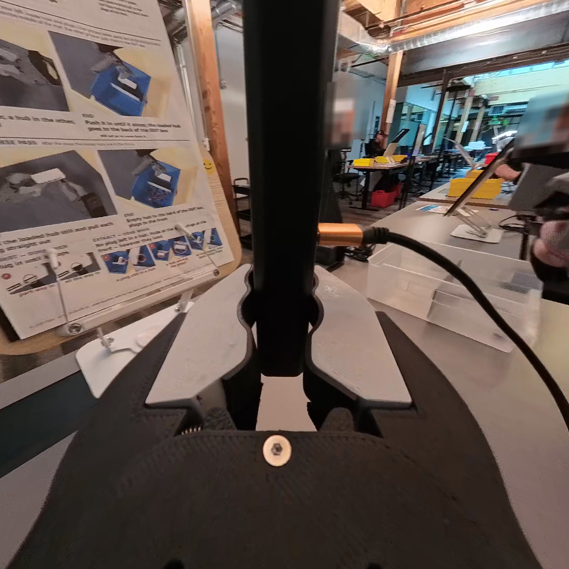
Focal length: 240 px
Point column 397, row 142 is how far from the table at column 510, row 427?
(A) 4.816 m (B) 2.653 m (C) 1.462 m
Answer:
A
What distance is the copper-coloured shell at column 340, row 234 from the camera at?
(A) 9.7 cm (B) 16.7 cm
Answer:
A
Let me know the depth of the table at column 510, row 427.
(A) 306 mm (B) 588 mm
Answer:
A
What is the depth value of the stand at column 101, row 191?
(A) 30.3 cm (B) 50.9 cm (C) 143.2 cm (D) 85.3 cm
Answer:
A
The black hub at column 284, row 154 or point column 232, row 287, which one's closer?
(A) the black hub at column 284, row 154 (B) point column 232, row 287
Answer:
A
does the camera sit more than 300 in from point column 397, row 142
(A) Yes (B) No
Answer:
B
